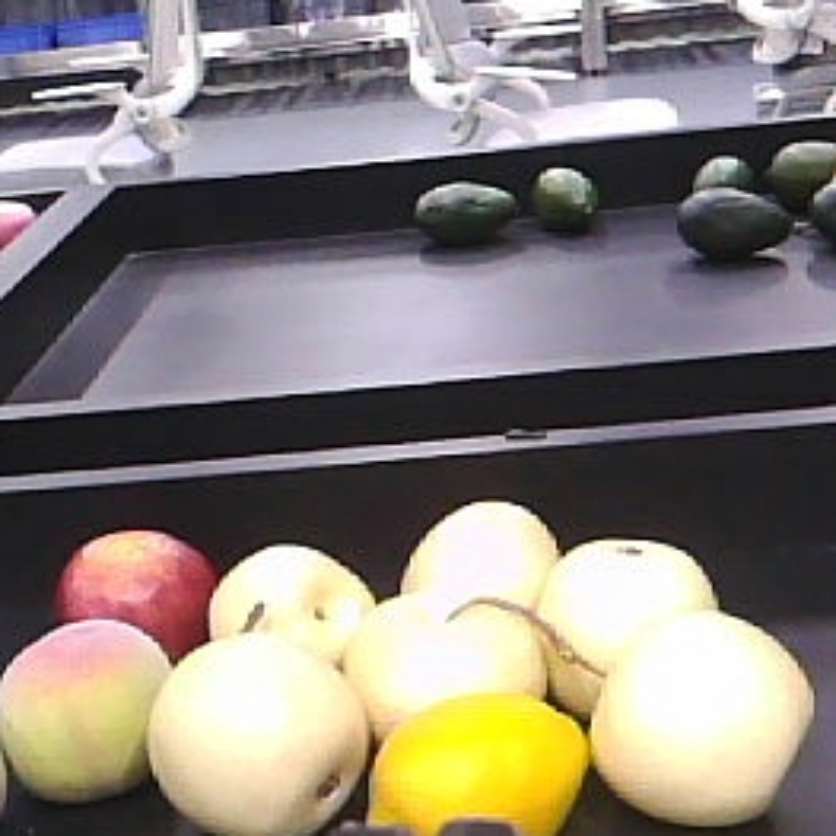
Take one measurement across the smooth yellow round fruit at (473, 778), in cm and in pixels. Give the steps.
Physical size ≈ 8.1 cm
Endpoints: (370, 778), (583, 778)
Size in pixels = 583 − 370 = 213 px
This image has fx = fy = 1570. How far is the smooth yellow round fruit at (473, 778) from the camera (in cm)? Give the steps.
Depth = focal length × physical size / size in pixels = 1570 × 8.1 / 213 = 59.7 cm
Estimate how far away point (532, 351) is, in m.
1.182
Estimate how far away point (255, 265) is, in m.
1.520
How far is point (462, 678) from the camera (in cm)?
62.6
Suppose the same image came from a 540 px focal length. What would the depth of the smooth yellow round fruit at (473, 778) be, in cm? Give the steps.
Depth = focal length × physical size / size in pixels = 540 × 8.1 / 213 = 20.5 cm
